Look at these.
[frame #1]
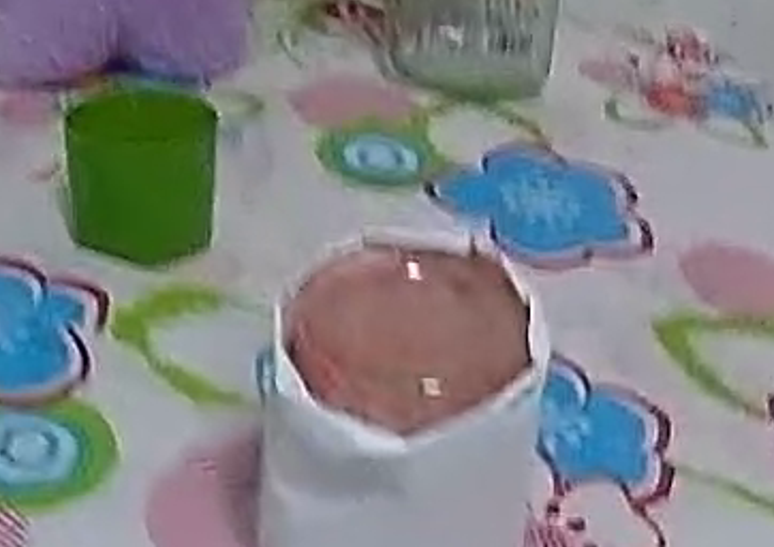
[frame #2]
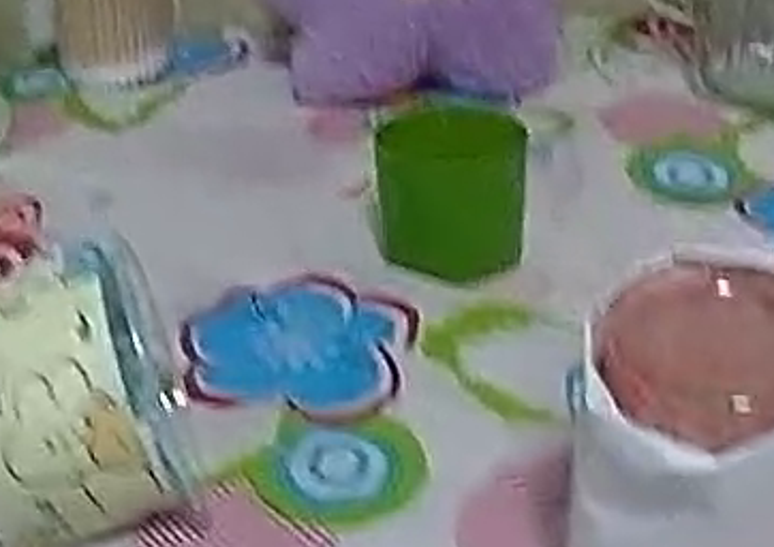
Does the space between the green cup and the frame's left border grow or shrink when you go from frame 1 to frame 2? grow
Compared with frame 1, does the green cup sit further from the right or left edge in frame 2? left
